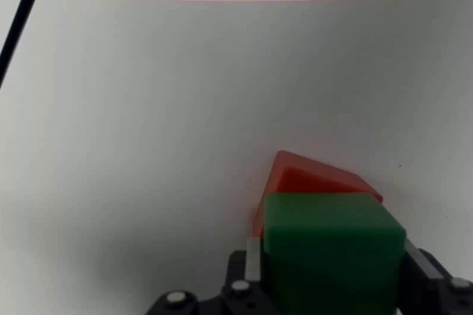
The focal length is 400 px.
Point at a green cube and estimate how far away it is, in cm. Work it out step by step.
Position in the image: (334, 219)
Edge pixels: (268, 270), (398, 270)
Size in the image = 398 - 268 = 130 px
Physical size ≈ 4.8 cm
Depth = focal length × physical size / size in the image = 400 × 4.8 / 130 = 14.8 cm
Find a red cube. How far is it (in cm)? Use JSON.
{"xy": [311, 176], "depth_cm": 19.5}
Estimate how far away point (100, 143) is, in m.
0.233
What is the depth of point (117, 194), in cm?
24.2
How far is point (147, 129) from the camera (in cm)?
23.0
